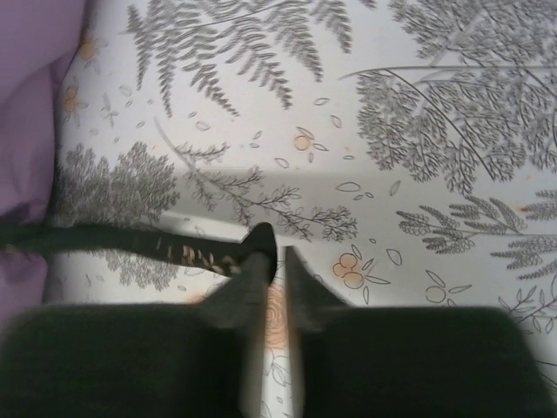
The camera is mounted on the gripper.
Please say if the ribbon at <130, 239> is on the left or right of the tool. left
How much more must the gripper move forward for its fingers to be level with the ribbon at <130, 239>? about 0.037 meters
